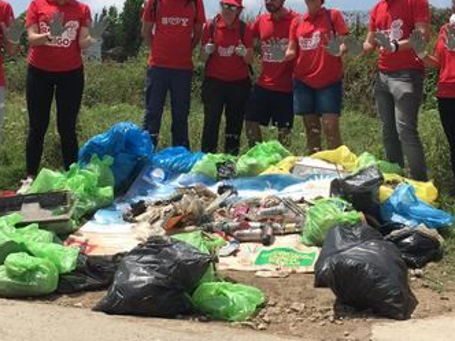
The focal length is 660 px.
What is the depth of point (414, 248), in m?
4.539
